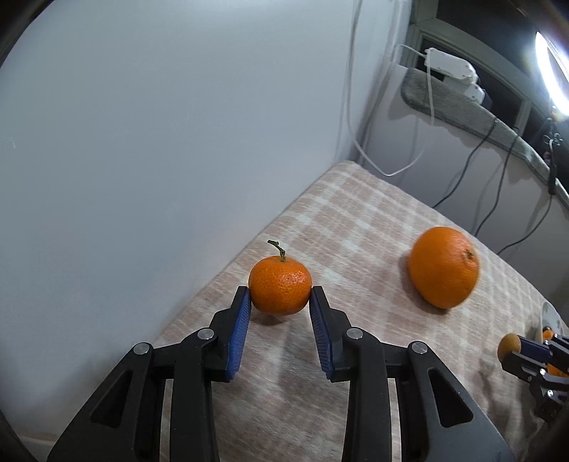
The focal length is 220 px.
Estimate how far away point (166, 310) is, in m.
0.113
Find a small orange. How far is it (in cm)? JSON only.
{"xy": [279, 281], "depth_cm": 10.8}
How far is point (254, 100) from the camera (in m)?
0.095
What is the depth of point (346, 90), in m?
0.200
